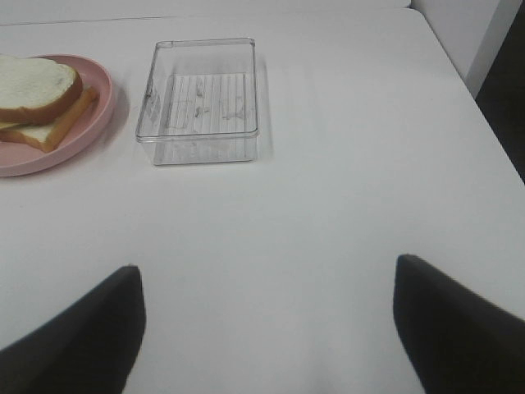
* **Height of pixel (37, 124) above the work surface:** 29 millimetres
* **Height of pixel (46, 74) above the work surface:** 55 millimetres
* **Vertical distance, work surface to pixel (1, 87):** 59 millimetres
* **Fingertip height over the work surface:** 241 millimetres
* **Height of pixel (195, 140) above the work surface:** 40 millimetres
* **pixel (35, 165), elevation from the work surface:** 20 millimetres
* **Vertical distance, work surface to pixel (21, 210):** 0 millimetres
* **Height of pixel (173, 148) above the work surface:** 26 millimetres
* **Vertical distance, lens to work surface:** 353 millimetres
